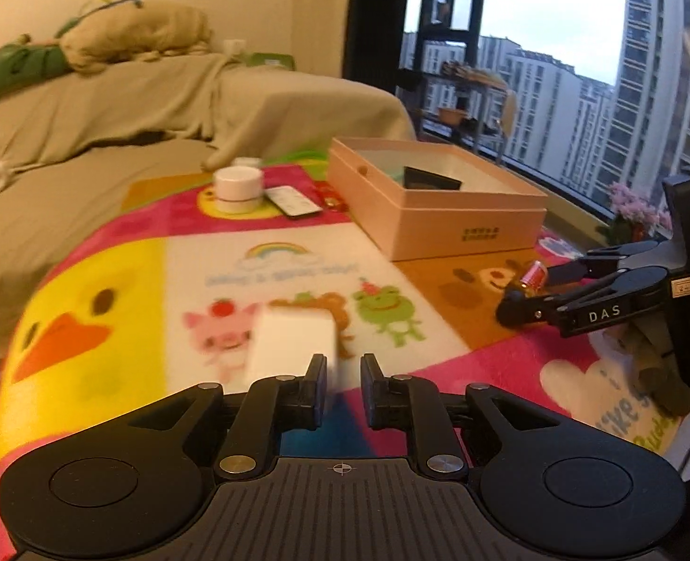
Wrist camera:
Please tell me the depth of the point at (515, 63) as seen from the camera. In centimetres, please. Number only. 204.5
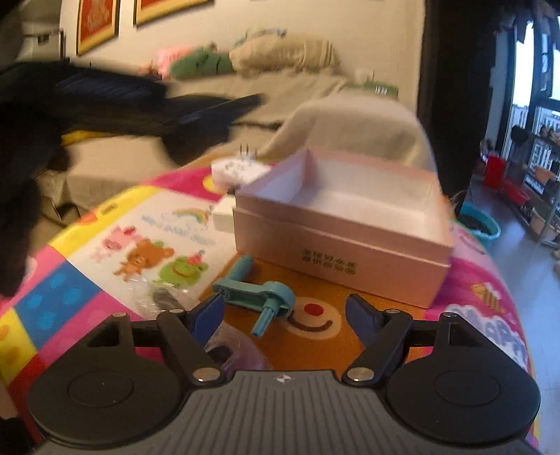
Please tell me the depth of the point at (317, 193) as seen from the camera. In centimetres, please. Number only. 39.2
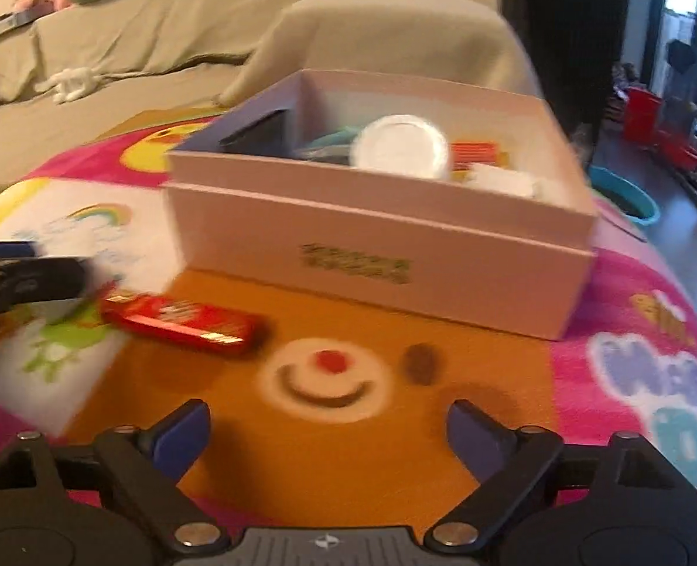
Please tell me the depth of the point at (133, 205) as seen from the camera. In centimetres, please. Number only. 28.6
